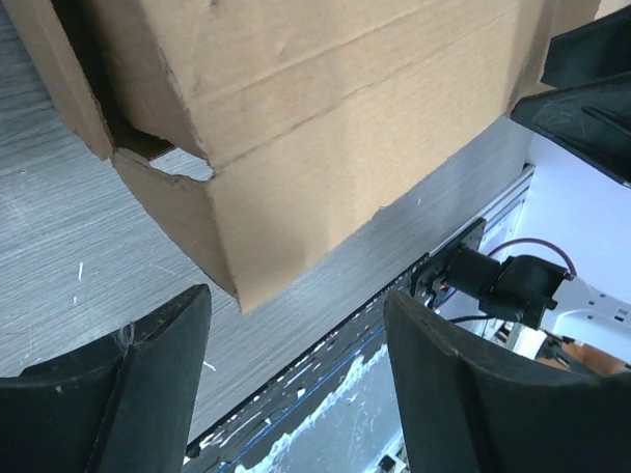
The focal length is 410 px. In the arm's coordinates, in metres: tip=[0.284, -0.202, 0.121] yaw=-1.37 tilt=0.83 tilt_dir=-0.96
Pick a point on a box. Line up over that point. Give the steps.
Box: pixel (321, 101)
Where the gripper would land: (289, 286)
Error right in the image ~ 0.016 m
Error up in the image ~ 0.063 m
Image right, in the arm's axes = (cos(yaw), sin(yaw)) = (cos(-1.37), sin(-1.37)) = (0.199, -0.980)
Image up, in the arm's axes = (-sin(yaw), cos(yaw)) = (0.980, 0.199)
Move = error right * image right + error up * image up = 0.016 * (0.199, -0.980) + 0.063 * (0.980, 0.199) = (0.065, -0.003) m
Goal = tip + move = (0.284, -0.202) + (0.065, -0.003) = (0.349, -0.205) m
Distance to move = sqrt(0.065**2 + (-0.003)**2) = 0.065 m
Lined up before the move (within 0.02 m)? 0.065 >= 0.02, so no
